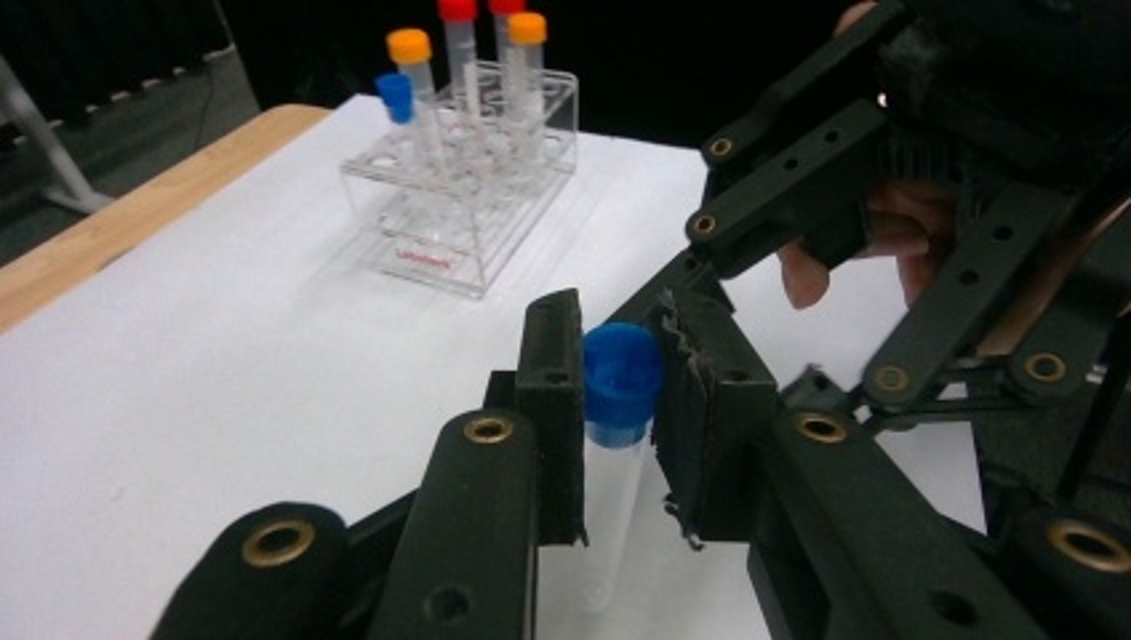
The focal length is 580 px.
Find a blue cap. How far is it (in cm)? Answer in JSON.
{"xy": [622, 353], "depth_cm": 9.2}
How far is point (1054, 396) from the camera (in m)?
0.09
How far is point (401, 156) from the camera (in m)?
0.33
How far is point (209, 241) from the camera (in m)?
0.39
